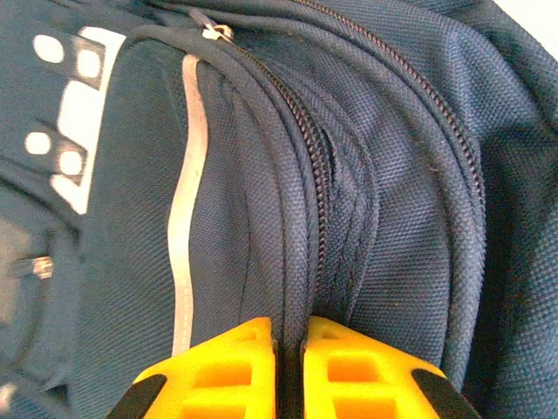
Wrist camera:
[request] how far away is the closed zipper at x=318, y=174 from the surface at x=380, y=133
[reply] 2.2 cm
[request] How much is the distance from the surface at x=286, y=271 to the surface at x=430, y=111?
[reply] 5.4 cm
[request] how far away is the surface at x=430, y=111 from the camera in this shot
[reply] 8.6 cm
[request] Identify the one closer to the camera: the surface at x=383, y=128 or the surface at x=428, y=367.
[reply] The surface at x=428, y=367
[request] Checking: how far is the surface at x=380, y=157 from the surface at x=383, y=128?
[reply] 0.8 cm
